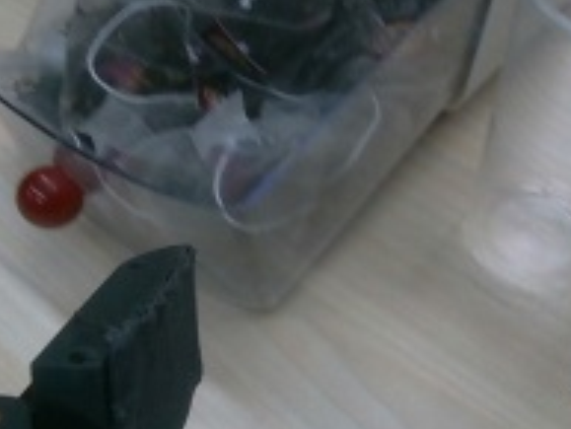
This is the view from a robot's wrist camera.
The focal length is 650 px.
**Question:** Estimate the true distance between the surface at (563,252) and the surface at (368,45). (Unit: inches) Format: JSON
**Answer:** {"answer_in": 3.4}

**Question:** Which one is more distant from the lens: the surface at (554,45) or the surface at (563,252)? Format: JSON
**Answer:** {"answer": "surface at (563,252)"}

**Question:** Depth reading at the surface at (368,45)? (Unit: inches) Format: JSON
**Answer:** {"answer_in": 7.8}

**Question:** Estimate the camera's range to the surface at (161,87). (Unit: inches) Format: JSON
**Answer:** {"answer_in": 7.2}

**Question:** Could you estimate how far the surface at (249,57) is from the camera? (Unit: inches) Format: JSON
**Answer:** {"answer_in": 8.1}

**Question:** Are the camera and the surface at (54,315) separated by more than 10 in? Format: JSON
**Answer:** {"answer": false}

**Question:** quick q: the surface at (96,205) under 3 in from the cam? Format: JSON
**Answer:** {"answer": false}

